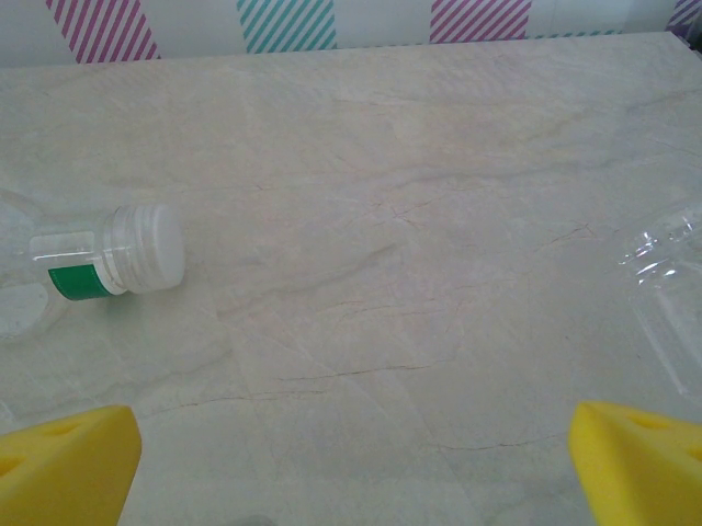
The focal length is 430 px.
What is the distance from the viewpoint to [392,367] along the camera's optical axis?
18.1 centimetres

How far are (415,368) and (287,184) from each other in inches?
5.59

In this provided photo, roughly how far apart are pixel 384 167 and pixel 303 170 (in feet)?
0.168

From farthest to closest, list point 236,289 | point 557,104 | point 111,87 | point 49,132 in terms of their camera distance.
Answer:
1. point 111,87
2. point 49,132
3. point 557,104
4. point 236,289

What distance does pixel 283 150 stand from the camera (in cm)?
28.9

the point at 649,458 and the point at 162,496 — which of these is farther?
the point at 162,496

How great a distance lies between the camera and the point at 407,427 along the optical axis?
164 millimetres

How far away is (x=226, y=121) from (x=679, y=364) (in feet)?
1.005

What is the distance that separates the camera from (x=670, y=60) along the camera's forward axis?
13.09 inches

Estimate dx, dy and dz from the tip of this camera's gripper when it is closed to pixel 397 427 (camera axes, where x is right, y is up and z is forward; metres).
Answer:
(0.018, -0.027, 0.071)

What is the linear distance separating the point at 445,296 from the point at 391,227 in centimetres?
5.3

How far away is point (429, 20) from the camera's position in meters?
0.392

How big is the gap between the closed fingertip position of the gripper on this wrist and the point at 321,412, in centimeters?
8.2

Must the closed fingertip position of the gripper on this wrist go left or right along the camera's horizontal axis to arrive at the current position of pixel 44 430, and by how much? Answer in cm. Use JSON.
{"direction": "left", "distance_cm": 5.7}

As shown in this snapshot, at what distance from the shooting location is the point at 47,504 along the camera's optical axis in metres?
0.067

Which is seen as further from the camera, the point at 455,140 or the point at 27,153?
the point at 27,153

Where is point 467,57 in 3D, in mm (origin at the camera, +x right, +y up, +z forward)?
(102, 174, 360)

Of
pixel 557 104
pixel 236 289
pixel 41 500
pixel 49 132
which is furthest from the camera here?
pixel 49 132

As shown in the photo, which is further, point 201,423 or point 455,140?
point 455,140

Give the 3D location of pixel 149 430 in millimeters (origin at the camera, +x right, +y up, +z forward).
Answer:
(-78, -66, 170)

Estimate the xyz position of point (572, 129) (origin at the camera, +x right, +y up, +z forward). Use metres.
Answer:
(0.149, 0.089, 0.282)

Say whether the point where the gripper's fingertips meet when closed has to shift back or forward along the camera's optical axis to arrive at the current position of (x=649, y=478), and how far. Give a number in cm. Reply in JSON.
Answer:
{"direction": "back", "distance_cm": 2.3}

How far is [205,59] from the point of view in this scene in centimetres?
39.7

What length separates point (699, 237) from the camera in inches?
8.46

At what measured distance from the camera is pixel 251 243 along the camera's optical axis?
23.5 centimetres

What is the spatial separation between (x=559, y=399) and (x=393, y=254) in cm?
9.9

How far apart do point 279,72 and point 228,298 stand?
0.782 feet
